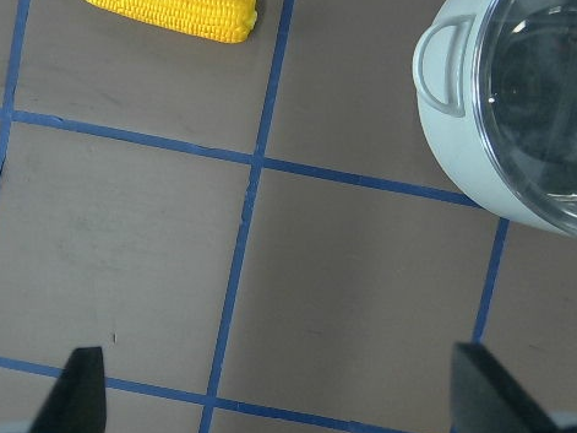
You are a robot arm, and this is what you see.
**Question:** Looking from the camera, where would a wedge on the lid stop it from drifting sideways into the corn, right or left?
**Answer:** Left.

**Question:** To separate the lid from the gripper, is it good advice to move the lid toward the camera image's left?
**Answer:** No.

**Question:** If this image were projected onto a see-through screen, is the corn on the left or right for viewers on the projector's side?
**Answer:** Left.

**Question:** Cropping in from just one edge, from which edge, top or bottom, would the lid survive longer than the corn?
**Answer:** Top.

